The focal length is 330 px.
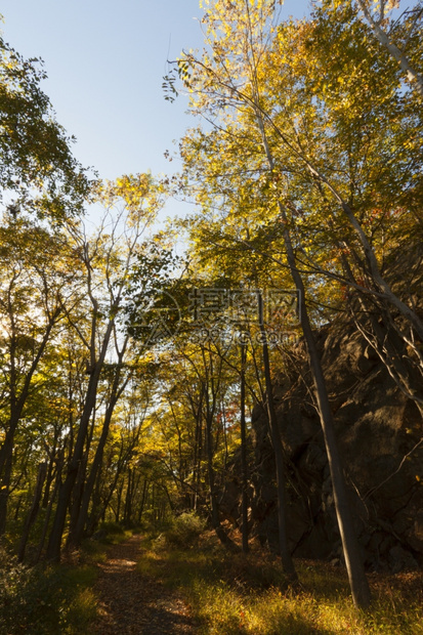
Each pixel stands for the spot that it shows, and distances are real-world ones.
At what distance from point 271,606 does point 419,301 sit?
1050 cm

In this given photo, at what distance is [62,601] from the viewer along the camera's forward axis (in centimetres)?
776

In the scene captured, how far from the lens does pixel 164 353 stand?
15.0 m

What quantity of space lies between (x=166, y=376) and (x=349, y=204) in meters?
12.1

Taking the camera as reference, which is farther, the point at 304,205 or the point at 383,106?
the point at 304,205

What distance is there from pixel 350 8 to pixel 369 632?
43.7ft

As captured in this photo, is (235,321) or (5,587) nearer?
(5,587)

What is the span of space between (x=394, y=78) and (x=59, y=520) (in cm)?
1735

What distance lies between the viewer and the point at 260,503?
17906 millimetres

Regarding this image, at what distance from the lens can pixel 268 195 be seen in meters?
9.38

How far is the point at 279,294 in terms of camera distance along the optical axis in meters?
13.1

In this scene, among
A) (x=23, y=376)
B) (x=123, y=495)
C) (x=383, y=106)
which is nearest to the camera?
(x=383, y=106)

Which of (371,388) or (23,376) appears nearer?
(371,388)

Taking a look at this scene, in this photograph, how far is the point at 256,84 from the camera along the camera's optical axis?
10094mm

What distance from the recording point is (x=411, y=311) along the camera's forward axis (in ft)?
21.6

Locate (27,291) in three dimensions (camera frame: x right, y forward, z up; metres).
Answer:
(-8.98, 15.87, 1.27)

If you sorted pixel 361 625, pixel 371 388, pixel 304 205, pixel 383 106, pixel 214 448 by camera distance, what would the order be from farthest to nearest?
1. pixel 214 448
2. pixel 371 388
3. pixel 304 205
4. pixel 383 106
5. pixel 361 625

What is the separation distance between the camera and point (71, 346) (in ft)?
67.6

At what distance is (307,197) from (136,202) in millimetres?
9752

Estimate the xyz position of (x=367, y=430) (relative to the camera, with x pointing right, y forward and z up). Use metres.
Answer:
(6.08, 12.73, -4.42)

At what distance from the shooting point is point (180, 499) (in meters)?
25.2

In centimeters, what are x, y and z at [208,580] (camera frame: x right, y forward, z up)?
(-10, 1092, -881)

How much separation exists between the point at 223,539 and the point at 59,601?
34.7ft
